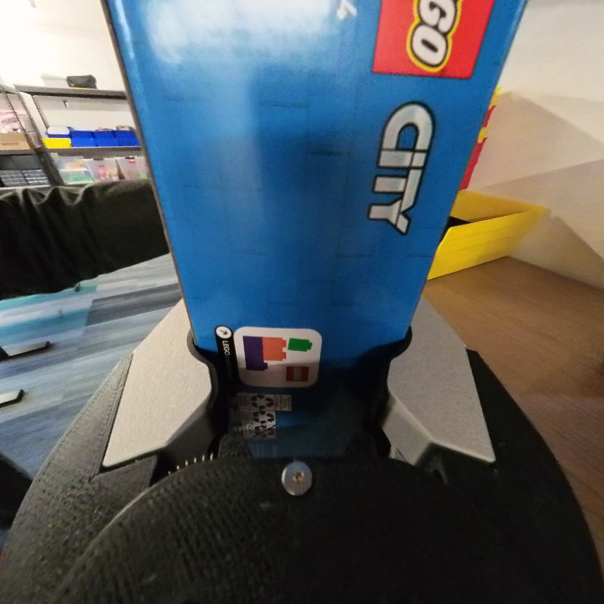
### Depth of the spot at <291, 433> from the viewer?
About 11.1 centimeters from the camera.

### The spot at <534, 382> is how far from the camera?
I'd say 28.1 centimeters.

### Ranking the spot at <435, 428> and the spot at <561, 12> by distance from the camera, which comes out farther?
The spot at <561, 12> is the more distant one.

